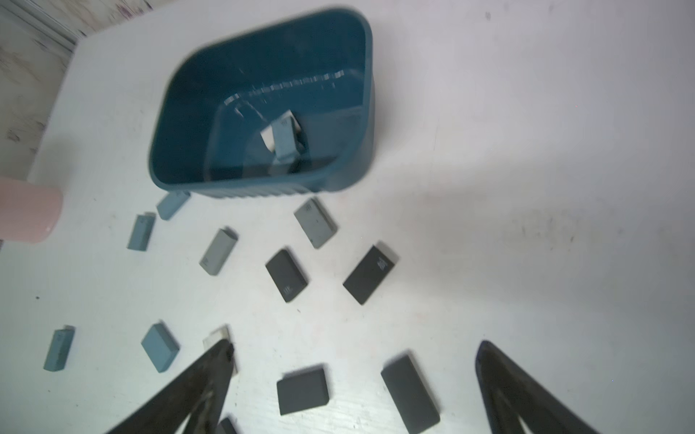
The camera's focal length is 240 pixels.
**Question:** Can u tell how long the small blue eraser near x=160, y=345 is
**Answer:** Approx. 4.6 cm

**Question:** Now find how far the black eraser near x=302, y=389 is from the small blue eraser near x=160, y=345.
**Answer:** Approx. 17.8 cm

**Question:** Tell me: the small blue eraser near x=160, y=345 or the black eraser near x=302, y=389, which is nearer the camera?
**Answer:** The black eraser

